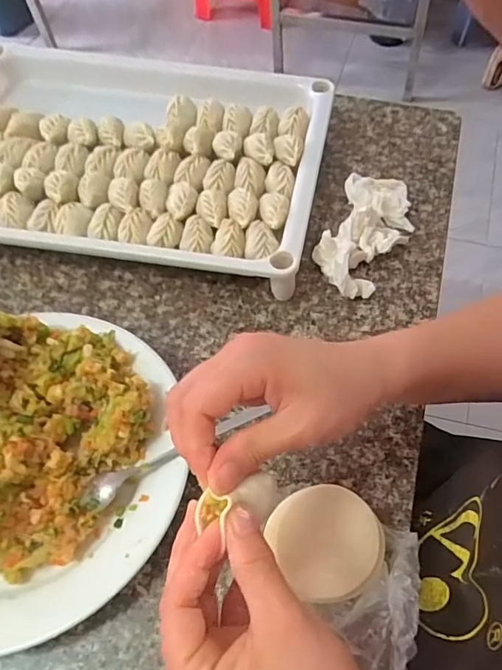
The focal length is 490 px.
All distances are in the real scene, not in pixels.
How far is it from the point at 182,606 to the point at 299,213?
34.2 cm

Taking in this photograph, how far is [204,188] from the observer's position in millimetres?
485

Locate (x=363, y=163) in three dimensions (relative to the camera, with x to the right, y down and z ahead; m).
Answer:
(0.124, -0.177, 0.541)

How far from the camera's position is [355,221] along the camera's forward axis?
46.4 centimetres

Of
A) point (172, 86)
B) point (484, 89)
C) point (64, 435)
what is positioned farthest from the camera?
point (484, 89)

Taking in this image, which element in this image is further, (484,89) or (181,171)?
(484,89)

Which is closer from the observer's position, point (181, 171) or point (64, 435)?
point (64, 435)

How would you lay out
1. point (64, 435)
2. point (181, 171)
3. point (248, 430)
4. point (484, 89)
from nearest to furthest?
point (248, 430) < point (64, 435) < point (181, 171) < point (484, 89)

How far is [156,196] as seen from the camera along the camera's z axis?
1.559 feet

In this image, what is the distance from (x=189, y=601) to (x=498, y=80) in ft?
6.691

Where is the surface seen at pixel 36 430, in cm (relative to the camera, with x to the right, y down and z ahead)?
(-14.6, 7.0, 35.8)

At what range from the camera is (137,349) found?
40.5 centimetres

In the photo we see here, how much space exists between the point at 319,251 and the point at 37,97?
15.06 inches

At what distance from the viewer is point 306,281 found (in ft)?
1.520

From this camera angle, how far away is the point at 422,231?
482mm

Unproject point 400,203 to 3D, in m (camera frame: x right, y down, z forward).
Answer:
(0.150, -0.125, 0.491)

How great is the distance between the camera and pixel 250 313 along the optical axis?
0.447 metres

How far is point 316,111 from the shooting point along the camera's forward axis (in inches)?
21.34

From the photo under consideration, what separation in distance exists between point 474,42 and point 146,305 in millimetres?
2063

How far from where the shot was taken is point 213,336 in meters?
0.436

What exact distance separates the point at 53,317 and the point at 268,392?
10.06 inches

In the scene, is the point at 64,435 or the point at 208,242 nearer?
the point at 64,435

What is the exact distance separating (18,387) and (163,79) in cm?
37.6
